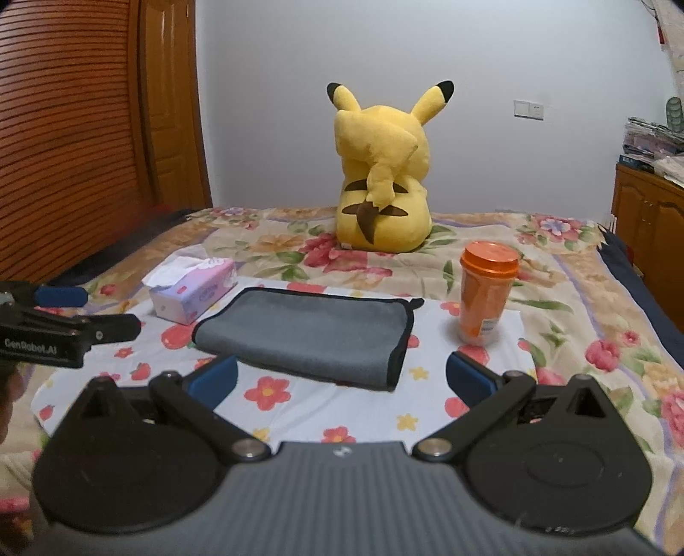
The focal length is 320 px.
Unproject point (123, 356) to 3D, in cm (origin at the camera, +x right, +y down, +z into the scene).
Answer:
(-34.8, 11.9, 39.8)

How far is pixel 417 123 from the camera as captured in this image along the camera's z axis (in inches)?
27.69

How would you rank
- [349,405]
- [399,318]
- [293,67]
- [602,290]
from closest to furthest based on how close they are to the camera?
[349,405] < [399,318] < [602,290] < [293,67]

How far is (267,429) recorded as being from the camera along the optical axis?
307mm

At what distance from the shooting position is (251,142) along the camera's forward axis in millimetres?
1768

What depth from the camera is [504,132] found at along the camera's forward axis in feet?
4.461

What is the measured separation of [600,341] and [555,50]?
1.592m

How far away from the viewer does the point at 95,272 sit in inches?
24.90

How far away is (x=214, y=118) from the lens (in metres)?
1.742

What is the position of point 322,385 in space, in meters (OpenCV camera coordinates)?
(-0.027, 0.125, 0.366)

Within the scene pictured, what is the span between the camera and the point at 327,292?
21.94 inches

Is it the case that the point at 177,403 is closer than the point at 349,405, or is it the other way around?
the point at 177,403

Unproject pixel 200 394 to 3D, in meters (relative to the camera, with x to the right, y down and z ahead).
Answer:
(-0.049, 0.039, 0.095)

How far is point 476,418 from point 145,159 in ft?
3.813

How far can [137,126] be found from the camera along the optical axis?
0.798 meters

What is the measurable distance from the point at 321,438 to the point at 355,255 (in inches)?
19.29

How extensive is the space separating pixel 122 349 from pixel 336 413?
366 mm

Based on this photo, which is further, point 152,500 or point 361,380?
point 361,380

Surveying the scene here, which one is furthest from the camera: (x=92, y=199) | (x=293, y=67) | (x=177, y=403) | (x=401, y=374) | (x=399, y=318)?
(x=293, y=67)

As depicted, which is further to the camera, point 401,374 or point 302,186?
point 302,186

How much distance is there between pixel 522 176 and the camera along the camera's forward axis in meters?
1.436

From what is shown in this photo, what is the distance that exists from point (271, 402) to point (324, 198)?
1617mm

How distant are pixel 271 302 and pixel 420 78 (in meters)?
1.458
